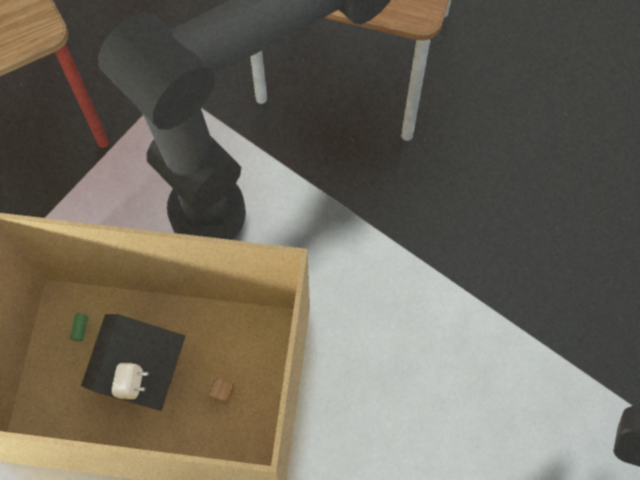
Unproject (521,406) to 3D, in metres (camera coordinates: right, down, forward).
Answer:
(0.269, 0.222, 1.258)

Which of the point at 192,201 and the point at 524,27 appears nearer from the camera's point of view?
the point at 192,201

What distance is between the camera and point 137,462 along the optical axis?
42.32 inches

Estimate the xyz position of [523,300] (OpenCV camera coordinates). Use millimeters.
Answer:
(470, 140, 2182)

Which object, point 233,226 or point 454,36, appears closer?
point 233,226

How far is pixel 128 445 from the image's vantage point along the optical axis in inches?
48.74

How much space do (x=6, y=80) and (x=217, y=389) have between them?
1.478 meters

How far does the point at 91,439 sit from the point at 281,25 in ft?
1.957

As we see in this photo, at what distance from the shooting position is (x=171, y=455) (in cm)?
101.8

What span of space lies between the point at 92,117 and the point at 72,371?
41.55 inches

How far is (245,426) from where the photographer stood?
124.7cm

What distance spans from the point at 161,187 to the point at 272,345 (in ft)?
0.961

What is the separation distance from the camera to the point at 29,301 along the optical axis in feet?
4.173

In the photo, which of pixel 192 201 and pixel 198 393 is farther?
pixel 198 393

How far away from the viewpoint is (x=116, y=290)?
51.96 inches

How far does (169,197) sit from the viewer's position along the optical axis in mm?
1341

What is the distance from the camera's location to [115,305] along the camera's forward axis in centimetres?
131.1
